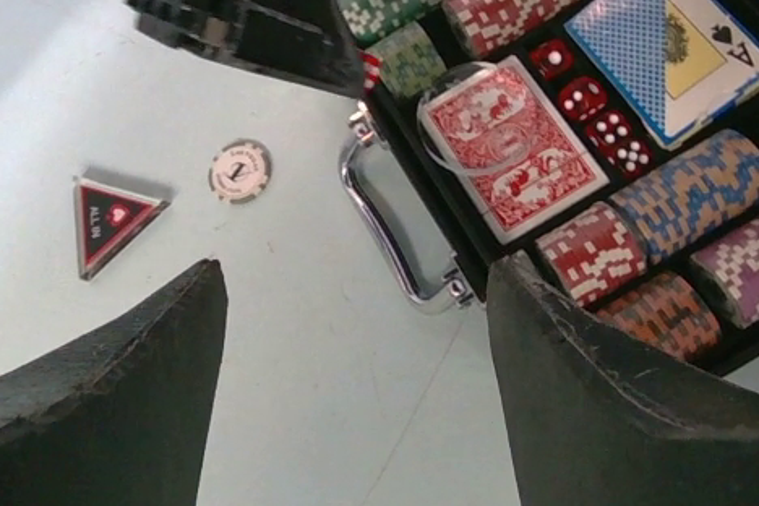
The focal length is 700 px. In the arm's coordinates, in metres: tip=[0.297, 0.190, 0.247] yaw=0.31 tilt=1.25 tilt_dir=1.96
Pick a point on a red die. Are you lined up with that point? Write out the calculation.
Red die: pixel (553, 59)
Going straight down, the gripper lands at: (465, 378)
Offset right in the image ≈ 0.061 m
Offset up in the image ≈ 0.166 m
Image right, in the arm's axes = (cos(yaw), sin(yaw)) = (cos(0.31), sin(0.31)) = (0.952, 0.305)
Image up, in the arm's axes = (-sin(yaw), cos(yaw)) = (-0.305, 0.952)
Move = offset right * image right + offset up * image up = 0.061 * (0.952, 0.305) + 0.166 * (-0.305, 0.952) = (0.007, 0.177) m
Goal = tip + move = (0.297, 0.190) + (0.007, 0.177) = (0.304, 0.367) m
Distance to move = sqrt(0.007^2 + 0.177^2) = 0.177 m
Lined up (within 0.02 m)? 0.177 >= 0.02, so no
